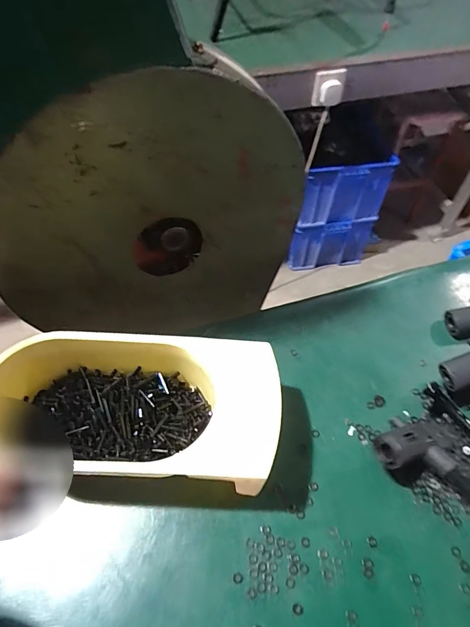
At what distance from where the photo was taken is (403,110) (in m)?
1.274

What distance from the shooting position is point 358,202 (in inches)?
50.76

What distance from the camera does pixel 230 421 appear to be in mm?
364

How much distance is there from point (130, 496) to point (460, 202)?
152.5cm

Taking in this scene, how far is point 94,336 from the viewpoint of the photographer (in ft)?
1.344

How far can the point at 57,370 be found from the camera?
17.21 inches

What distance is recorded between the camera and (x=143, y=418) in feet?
1.406

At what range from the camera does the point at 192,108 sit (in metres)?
0.391

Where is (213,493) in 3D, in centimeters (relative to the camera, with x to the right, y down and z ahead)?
(-2.3, 19.3, 40.0)

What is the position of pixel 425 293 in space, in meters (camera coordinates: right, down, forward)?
(0.277, -0.027, 0.561)

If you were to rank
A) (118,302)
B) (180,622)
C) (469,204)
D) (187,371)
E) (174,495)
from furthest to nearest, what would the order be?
(469,204)
(118,302)
(187,371)
(174,495)
(180,622)

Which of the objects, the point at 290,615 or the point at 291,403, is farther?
the point at 291,403

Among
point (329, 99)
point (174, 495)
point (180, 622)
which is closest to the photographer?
point (180, 622)

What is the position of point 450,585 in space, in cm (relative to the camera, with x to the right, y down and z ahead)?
(21.2, 26.8, 35.1)

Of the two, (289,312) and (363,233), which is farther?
(363,233)

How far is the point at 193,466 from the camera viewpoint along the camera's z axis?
1.098ft

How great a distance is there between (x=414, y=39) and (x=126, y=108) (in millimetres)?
1112

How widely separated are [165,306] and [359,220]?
997 mm

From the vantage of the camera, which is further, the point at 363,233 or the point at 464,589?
the point at 363,233

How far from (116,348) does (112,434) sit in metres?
0.094

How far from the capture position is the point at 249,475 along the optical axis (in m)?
0.332

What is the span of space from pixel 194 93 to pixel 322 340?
0.314 metres

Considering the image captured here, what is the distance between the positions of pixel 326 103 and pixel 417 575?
39.52 inches
